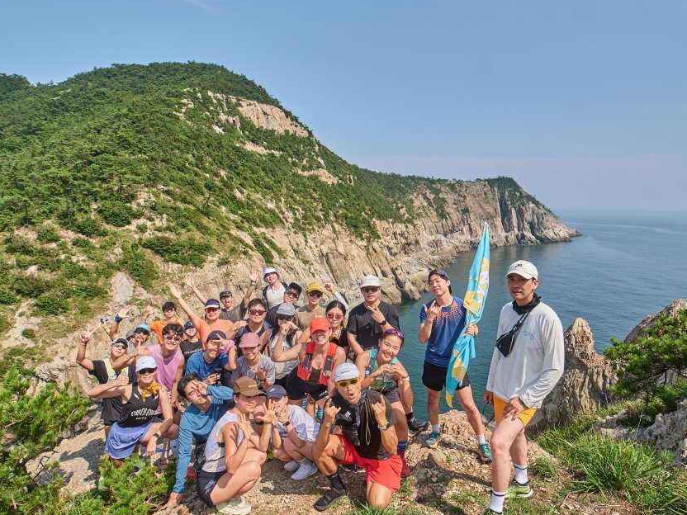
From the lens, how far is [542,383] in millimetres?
3917

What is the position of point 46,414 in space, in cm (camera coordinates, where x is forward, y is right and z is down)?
(533, -426, 226)

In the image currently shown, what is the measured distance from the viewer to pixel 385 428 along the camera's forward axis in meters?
4.84

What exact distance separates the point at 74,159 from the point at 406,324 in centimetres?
3548

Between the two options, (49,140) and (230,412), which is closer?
(230,412)

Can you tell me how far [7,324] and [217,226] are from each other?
53.4 ft

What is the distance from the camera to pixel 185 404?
7.02 m

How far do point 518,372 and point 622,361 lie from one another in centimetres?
904

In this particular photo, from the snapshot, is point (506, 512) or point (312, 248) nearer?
point (506, 512)

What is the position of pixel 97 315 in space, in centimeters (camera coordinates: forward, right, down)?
(2175, -1437, 342)

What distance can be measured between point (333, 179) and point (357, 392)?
2402 inches

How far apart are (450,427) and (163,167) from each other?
116 ft

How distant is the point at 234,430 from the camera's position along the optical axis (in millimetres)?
5054

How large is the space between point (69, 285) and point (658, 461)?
26.8 meters

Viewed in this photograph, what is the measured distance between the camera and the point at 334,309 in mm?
6102

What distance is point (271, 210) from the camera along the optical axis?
42472 millimetres

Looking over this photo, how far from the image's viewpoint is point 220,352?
6201mm

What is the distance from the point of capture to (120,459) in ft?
20.0

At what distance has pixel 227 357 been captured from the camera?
20.7ft

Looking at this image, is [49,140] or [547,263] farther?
[547,263]

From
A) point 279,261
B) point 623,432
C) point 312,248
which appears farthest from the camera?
point 312,248

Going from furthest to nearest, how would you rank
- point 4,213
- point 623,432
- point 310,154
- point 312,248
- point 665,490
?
1. point 310,154
2. point 312,248
3. point 4,213
4. point 623,432
5. point 665,490

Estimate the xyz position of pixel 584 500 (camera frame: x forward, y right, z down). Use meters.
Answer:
(4.58, 3.00, 3.03)
